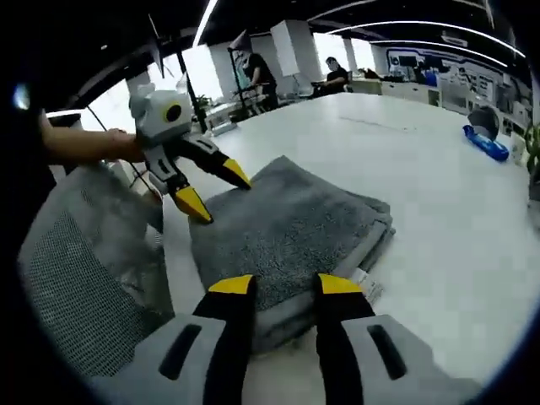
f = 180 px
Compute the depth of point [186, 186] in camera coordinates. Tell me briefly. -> Somewhere near 18.1 cm.
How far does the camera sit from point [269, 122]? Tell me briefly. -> 63.5 cm.
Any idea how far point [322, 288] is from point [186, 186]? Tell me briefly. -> 17.1 cm
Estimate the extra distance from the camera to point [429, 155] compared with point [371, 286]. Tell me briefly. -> Roughly 14.8 cm farther from the camera.
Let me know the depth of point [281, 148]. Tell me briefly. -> 39.6 cm or so.
